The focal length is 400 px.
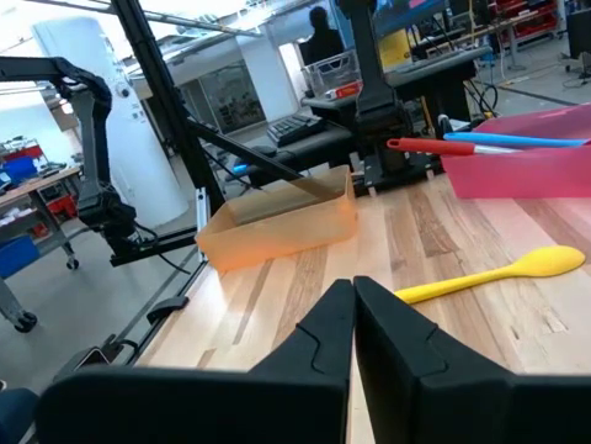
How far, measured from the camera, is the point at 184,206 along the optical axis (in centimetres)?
489.1

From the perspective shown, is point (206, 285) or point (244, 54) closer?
point (206, 285)

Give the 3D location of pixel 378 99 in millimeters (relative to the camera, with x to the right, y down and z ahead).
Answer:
(146, -214, 691)

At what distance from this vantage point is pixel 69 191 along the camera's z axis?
4707mm

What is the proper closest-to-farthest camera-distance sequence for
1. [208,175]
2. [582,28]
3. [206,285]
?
[206,285]
[208,175]
[582,28]

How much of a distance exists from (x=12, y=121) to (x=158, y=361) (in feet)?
16.493

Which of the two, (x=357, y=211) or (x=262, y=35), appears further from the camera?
(x=262, y=35)

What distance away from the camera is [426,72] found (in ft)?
3.505

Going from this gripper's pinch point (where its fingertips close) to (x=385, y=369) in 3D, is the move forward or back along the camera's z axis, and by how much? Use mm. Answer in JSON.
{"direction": "back", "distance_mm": 37}

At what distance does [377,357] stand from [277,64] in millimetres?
5392

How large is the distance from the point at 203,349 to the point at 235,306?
0.082 metres

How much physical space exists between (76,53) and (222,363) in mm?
4685

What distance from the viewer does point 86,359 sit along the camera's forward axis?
17.26 inches

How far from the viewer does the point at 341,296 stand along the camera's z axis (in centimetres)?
8.8

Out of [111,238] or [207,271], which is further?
[111,238]

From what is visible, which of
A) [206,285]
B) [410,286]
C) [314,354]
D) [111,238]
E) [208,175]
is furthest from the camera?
[111,238]

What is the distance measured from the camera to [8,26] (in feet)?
13.437

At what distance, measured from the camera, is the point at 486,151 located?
555mm

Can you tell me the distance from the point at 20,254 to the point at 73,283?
0.580 m

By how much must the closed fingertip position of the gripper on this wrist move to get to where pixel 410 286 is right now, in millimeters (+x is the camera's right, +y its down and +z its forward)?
(111, 53, 325)

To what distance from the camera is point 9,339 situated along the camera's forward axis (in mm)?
3161

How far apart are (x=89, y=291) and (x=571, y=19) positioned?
5872 mm

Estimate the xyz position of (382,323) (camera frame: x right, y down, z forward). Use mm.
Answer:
(17, 19, 75)

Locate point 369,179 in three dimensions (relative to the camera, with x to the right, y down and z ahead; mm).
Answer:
(145, -82, 768)

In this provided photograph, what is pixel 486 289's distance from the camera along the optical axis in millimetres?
382

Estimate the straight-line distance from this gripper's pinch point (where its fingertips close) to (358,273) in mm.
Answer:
404

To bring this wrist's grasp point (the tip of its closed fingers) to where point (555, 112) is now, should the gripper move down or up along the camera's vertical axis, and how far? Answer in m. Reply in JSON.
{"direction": "up", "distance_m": 0.191}
